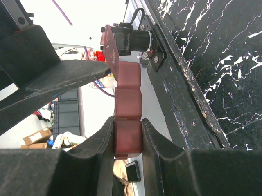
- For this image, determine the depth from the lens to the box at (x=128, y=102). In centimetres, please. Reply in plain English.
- The box at (x=128, y=102) lies at roughly 13.2cm from the camera.
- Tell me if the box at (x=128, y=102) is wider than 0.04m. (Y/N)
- N.
